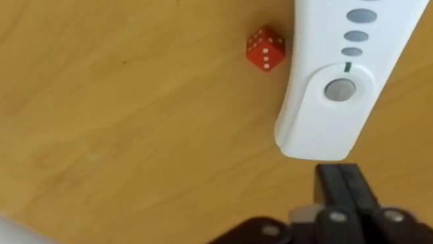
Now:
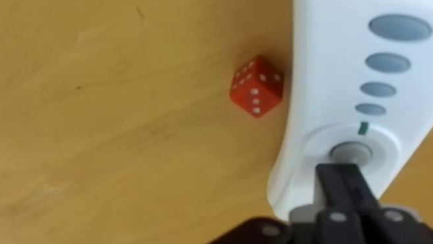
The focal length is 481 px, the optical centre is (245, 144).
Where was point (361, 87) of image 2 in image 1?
[345, 35]
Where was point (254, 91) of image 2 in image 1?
[265, 50]
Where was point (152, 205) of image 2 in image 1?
[178, 163]
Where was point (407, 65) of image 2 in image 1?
[375, 16]
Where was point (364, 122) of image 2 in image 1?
[348, 62]
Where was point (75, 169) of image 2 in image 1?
[114, 135]
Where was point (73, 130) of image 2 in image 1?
[116, 100]
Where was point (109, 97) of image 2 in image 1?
[148, 68]
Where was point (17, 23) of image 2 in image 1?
[80, 12]
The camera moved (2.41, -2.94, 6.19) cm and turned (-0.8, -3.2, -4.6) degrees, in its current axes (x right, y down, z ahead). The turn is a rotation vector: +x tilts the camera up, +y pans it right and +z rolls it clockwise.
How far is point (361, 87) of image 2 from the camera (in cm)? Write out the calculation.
Match in image 1: (345, 35)
Lens distortion: small
Without the rotation = (345, 35) rotated by (0.8, 3.2, 4.6) degrees = (383, 36)
Shift in y = 36 - 87 = -51 px
Pixels from centre = 36 - 144 = -108 px
Depth = (focal length * move down - pixels from centre * move ahead) / shift = (481 * (-2.94) - (-108) * 6.19) / (-51) = (-1414.14 - (-668.52)) / (-51) = -745.62 / (-51) = 14.6 cm
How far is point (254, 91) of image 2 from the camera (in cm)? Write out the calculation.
Match in image 1: (265, 50)
Lens distortion: small
Without the rotation = (265, 50) rotated by (0.8, 3.2, 4.6) degrees = (300, 46)
Shift in x = 300 - 254 = 46 px
Pixels from centre = 300 - 245 = 55 px
Depth = (focal length * move right - pixels from centre * move ahead) / shift = (481 * 2.41 - 55 * 6.19) / 46 = (1159.21 - 340.45) / 46 = 818.76 / 46 = 17.8 cm
